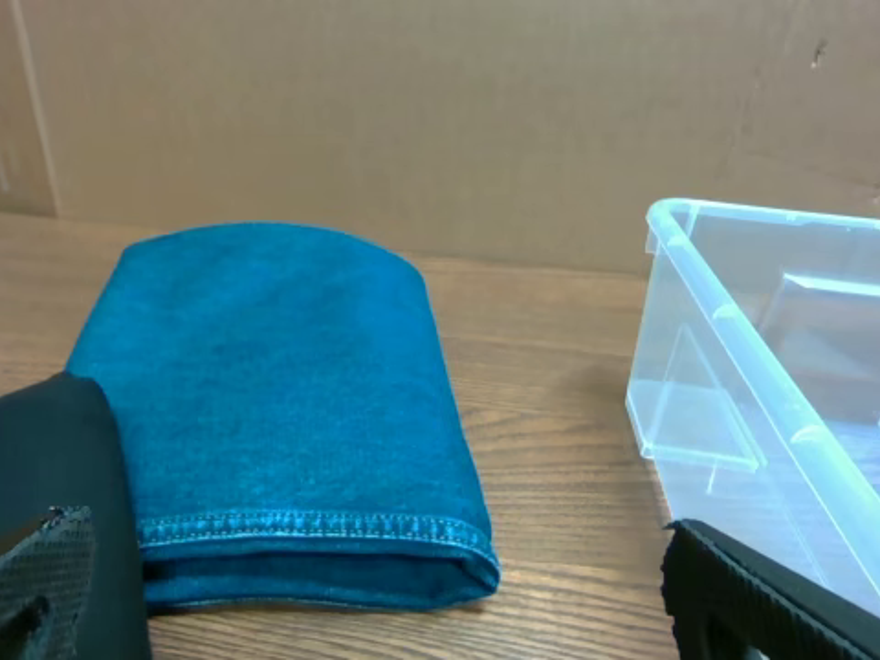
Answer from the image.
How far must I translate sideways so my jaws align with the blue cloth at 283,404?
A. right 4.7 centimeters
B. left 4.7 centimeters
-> B.
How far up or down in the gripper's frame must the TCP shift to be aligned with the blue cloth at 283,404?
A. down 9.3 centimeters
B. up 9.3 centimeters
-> A.
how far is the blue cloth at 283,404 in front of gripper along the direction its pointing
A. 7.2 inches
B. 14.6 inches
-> A.
